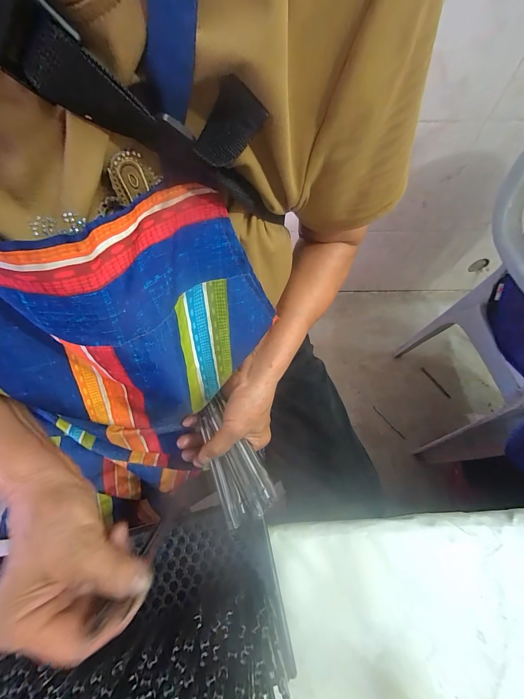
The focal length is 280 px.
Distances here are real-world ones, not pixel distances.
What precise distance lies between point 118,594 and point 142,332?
0.581 feet

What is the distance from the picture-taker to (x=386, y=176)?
0.23 meters

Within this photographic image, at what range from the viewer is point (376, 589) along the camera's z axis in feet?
1.10

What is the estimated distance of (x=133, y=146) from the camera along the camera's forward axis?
5.45 inches

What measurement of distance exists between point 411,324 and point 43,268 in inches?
51.53

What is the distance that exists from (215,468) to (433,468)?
0.85 metres

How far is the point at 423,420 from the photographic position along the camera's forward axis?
0.95 m

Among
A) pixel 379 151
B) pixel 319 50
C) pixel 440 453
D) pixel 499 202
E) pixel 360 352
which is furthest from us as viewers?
pixel 360 352

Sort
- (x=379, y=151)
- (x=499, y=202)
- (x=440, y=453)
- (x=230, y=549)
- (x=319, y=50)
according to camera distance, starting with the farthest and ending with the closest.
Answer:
(x=440, y=453) > (x=499, y=202) > (x=230, y=549) > (x=379, y=151) > (x=319, y=50)

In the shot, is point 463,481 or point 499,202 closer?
point 499,202

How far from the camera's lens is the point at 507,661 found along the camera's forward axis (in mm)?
302

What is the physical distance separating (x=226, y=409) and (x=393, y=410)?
846 millimetres

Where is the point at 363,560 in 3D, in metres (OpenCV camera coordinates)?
(0.125, 0.261, 0.347)

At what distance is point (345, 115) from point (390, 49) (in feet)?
0.10

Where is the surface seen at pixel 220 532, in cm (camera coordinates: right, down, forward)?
(-4.3, 18.7, 28.8)

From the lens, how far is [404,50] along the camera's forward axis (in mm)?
151

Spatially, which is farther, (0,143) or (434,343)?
(434,343)

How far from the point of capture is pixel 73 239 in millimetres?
120

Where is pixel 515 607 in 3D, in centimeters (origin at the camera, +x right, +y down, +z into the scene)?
(28.6, 29.1, 31.7)

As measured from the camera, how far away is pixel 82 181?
0.432ft

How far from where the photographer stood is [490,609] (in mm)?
321

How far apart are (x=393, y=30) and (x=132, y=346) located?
0.719 ft
